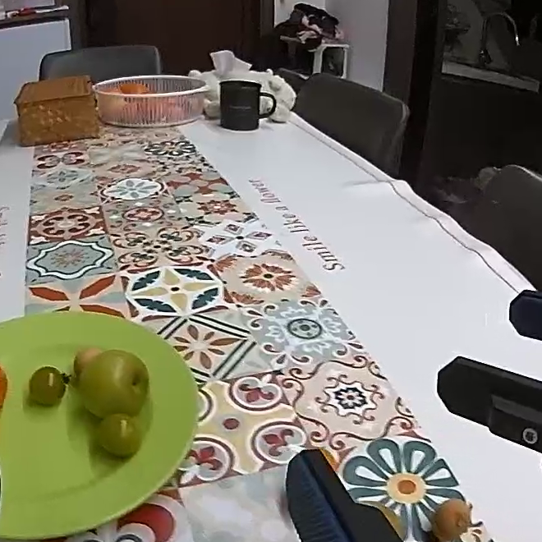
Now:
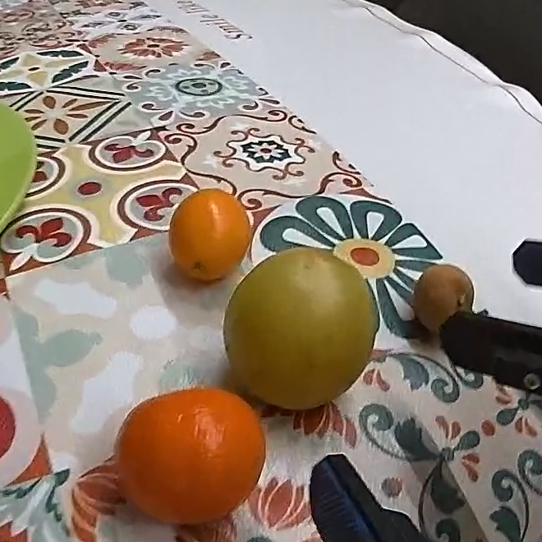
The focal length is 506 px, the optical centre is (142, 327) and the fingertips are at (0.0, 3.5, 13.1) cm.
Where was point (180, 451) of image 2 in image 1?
out of view
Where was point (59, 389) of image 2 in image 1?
out of view
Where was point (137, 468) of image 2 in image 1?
out of view
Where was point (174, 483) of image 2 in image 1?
out of view
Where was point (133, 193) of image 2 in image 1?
[261, 431]
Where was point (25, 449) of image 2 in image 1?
out of view
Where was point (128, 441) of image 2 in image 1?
out of view
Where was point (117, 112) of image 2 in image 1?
[245, 352]
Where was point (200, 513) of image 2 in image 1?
out of view
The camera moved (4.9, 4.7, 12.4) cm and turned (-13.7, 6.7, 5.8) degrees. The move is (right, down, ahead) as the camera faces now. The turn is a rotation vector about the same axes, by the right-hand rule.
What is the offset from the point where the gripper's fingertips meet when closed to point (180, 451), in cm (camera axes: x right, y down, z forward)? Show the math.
Same point in image 1: out of view, so can't triangulate
Depth by eye ≈ 11.8 cm
Right of the camera = (x - centre x) · depth / focal length = (180 - 142) · 11.8 / 506 = 0.9 cm
Down from the camera = (y - centre y) · depth / focal length = (451 - 327) · 11.8 / 506 = 2.9 cm
Offset = (right, down, depth) - fingertips = (0.9, 2.9, 11.8) - (0.0, 3.5, 13.1) = (0.9, -0.6, -1.3) cm
Would the fingertips close on that exact spot? yes
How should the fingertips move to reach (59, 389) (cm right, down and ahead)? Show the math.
Same point in image 1: out of view, so can't triangulate
Depth by eye ≈ 17.1 cm
Right of the camera = (x - centre x) · depth / focal length = (59 - 142) · 17.1 / 506 = -2.8 cm
Down from the camera = (y - centre y) · depth / focal length = (389 - 327) · 17.1 / 506 = 2.1 cm
Offset = (right, down, depth) - fingertips = (-2.8, 2.1, 17.1) - (0.0, 3.5, 13.1) = (-2.8, -1.4, 4.0) cm
Would the fingertips close on that exact spot? no
